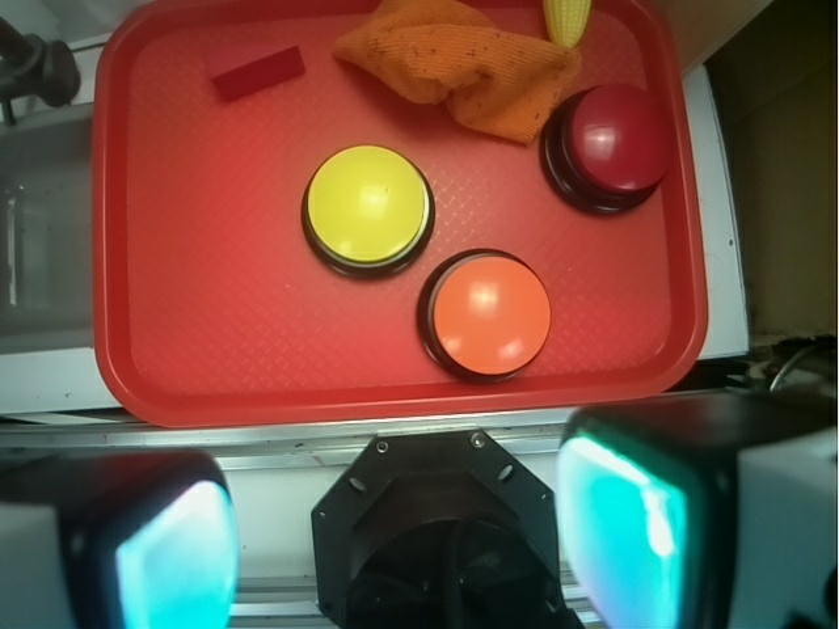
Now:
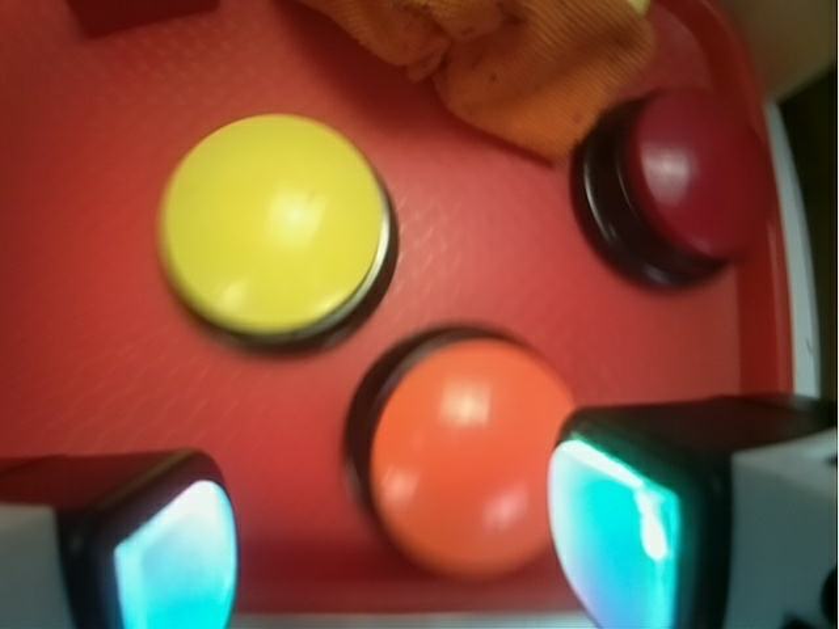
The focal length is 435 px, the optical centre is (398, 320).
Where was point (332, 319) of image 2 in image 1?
[401, 254]
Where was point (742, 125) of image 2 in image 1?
[650, 100]
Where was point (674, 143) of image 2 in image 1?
[602, 122]
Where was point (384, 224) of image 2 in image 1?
[426, 197]
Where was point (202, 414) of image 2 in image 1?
[335, 318]
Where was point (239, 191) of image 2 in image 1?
[347, 191]
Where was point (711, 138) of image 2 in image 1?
[624, 115]
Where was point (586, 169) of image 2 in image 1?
[546, 146]
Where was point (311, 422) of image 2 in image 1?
[396, 316]
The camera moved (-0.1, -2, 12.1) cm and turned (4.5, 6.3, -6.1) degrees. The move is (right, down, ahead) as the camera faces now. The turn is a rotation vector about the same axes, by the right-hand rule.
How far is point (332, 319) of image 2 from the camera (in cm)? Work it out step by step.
In image 1: (401, 254)
Lens distortion: small
Without the rotation = (401, 254) rotated by (-4.5, -6.3, 6.1) degrees = (358, 287)
Parallax in y = 287 - 319 = -32 px
Pixels from centre = 287 - 320 = -33 px
Depth = (focal length · move down - pixels from centre · move ahead) / parallax = (435 · (-2) - (-33) · 12.1) / (-32) = (-870 - (-399.3)) / (-32) = -470.7 / (-32) = 14.7 cm
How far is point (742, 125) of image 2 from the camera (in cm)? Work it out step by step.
In image 1: (650, 100)
Lens distortion: too large to triangulate
Depth ≈ 16.5 cm
